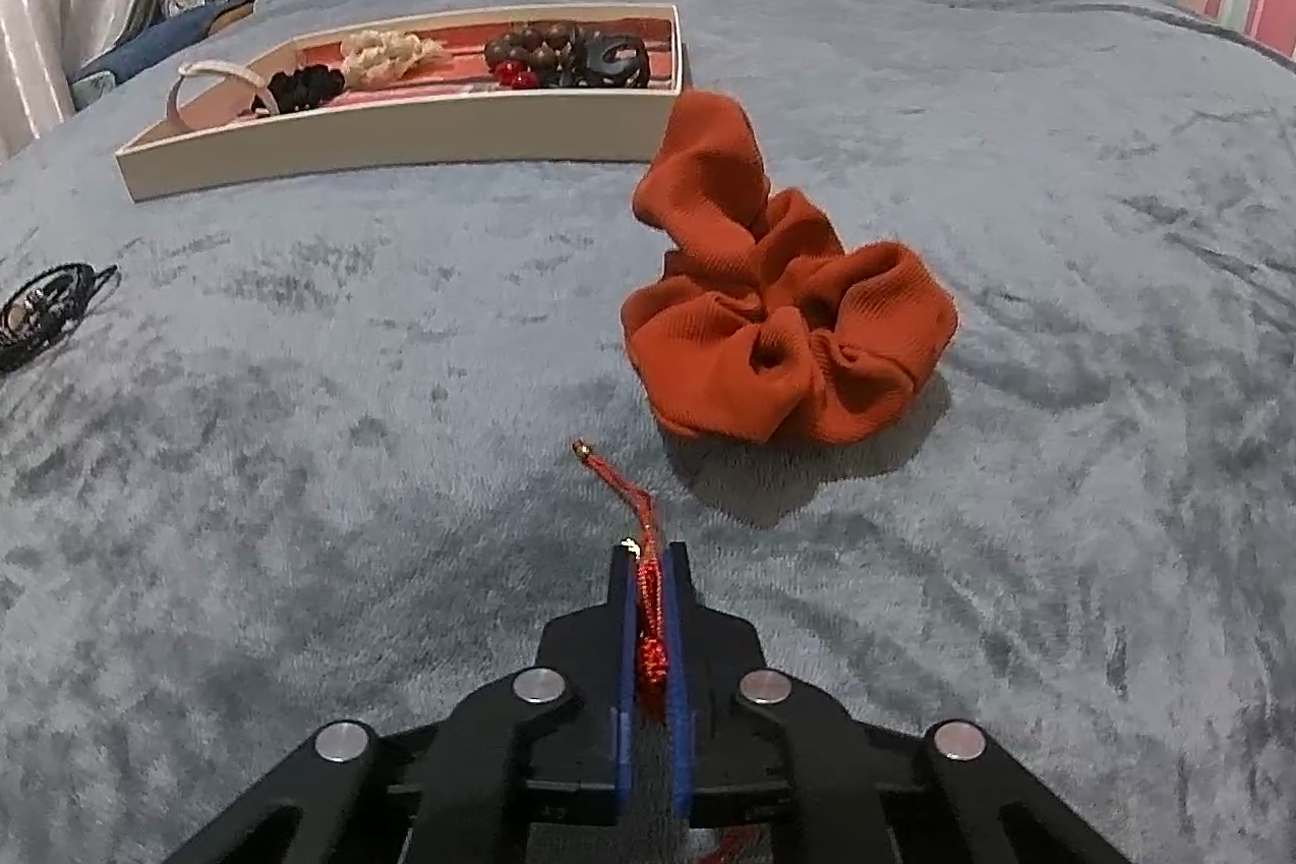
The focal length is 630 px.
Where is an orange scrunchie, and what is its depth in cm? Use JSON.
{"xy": [781, 332], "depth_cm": 13.3}
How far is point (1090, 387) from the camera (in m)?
0.16
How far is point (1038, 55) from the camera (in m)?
0.37
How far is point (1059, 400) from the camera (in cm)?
16.1
